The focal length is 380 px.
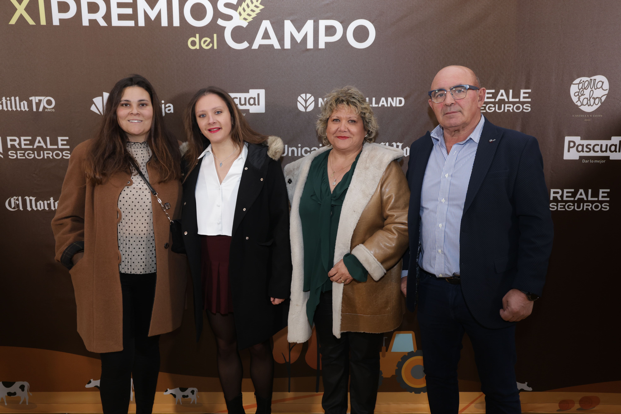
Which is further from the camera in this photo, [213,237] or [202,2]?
[202,2]

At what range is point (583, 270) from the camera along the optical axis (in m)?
2.73

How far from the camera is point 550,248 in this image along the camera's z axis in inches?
68.5

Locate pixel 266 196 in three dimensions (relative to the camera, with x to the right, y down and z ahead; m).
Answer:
(-0.24, -0.06, 2.09)

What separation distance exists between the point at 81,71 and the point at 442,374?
2965 mm

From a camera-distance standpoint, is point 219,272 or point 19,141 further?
point 19,141

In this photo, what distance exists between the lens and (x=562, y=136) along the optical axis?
2631 millimetres

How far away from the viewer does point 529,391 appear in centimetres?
286

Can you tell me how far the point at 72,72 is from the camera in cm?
261

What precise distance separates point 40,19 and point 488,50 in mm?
2994

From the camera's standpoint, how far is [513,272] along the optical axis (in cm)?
185

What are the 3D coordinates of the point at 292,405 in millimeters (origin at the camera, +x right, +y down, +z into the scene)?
(-133, 1510, 2914)

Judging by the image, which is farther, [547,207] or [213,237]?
[213,237]

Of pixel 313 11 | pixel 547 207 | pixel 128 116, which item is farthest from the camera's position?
pixel 313 11

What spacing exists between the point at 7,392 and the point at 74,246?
1.77 meters

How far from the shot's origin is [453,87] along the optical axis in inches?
73.2

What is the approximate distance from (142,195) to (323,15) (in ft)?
5.38

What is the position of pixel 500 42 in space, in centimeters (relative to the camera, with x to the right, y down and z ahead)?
(126, -109, 255)

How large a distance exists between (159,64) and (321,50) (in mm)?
1105

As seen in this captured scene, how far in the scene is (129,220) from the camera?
80.5 inches

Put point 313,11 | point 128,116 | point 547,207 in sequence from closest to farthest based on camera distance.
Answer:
point 547,207 < point 128,116 < point 313,11

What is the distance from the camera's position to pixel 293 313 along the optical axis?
2.16 m

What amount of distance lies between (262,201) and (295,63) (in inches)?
43.2
